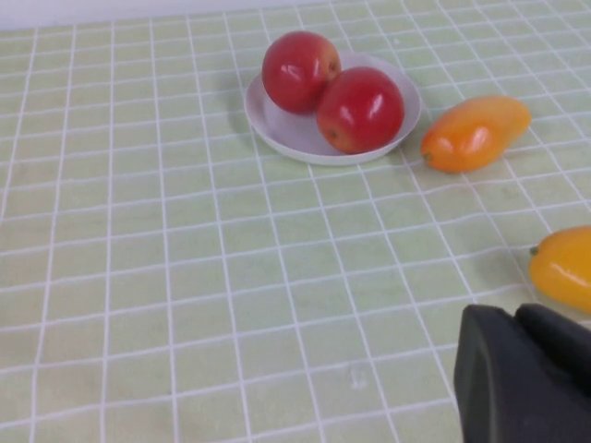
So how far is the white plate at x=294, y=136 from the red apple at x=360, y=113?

The direct distance between the white plate at x=294, y=136 and the red apple at x=360, y=113 works out to 9.1cm.

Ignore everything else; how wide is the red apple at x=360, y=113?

The red apple at x=360, y=113 is approximately 8.1cm in width.

